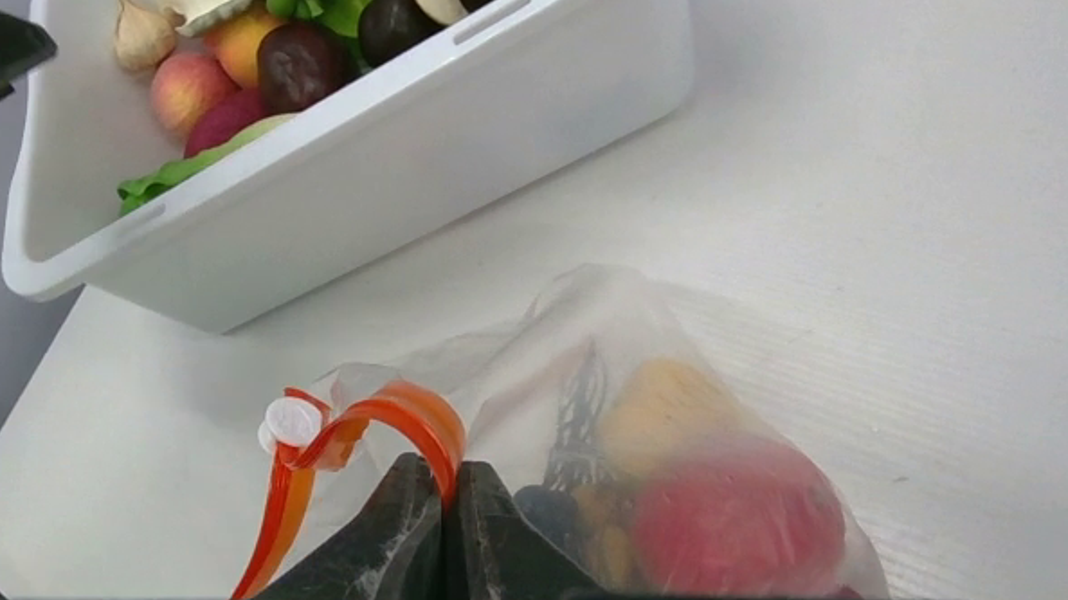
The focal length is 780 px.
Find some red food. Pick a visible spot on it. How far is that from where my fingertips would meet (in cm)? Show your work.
Where the fingertips would meet: at (443, 474), depth ≈ 14.9 cm
Red food: at (741, 512), depth ≈ 33.5 cm
Ahead = object depth - fingertip depth = 33.5 - 14.9 = 18.6 cm
Right of the fingertips ≈ 12.5 cm
Down from the fingertips ≈ 4.0 cm
Total distance = √(ahead² + right² + down²) = √(18.6² + 12.5² + 4.0²) = 22.8 cm
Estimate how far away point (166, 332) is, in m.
0.587
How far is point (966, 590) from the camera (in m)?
0.309
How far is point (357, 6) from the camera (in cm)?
54.5
